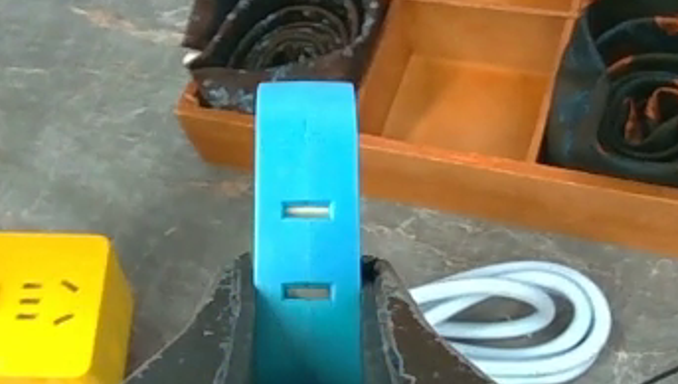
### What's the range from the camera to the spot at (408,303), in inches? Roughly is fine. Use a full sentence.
In camera coordinates, the spot at (408,303) has a depth of 5 in.

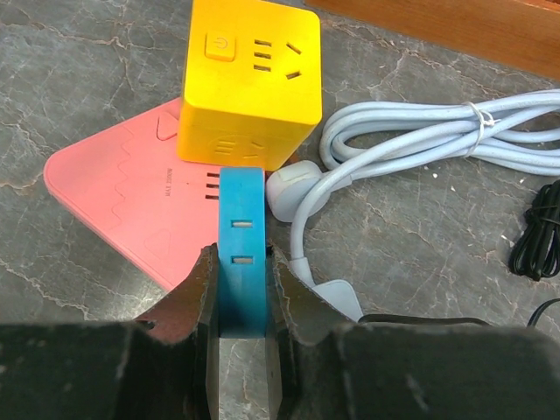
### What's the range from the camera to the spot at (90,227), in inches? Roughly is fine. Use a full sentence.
In camera coordinates, the spot at (90,227) has a depth of 7 in.

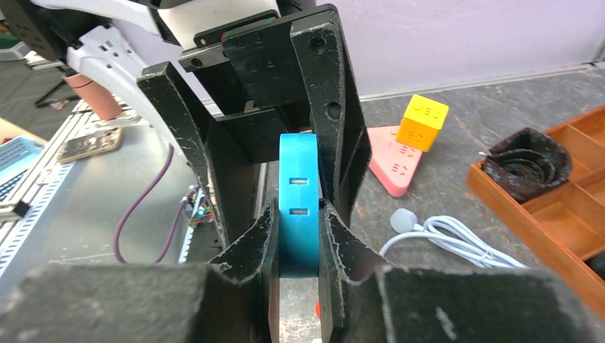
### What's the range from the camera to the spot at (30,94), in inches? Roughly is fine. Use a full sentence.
In camera coordinates, the spot at (30,94) has a depth of 108 in.

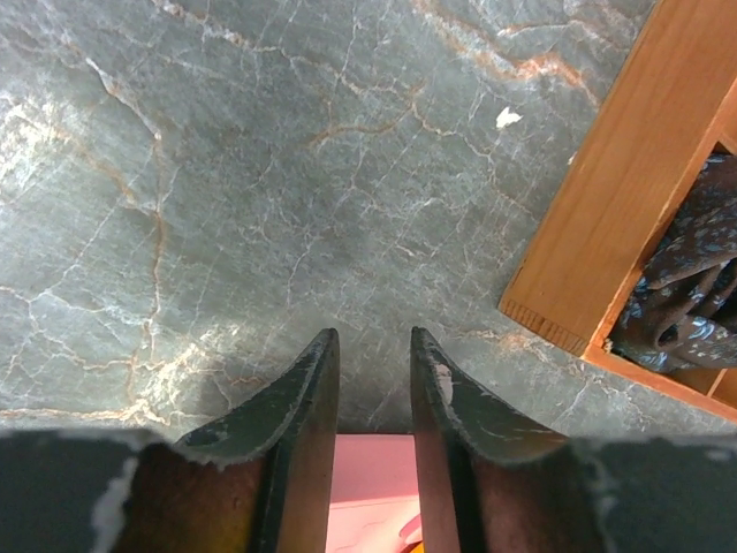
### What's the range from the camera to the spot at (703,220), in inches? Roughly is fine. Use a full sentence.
In camera coordinates, the spot at (703,220) has a depth of 6 in.

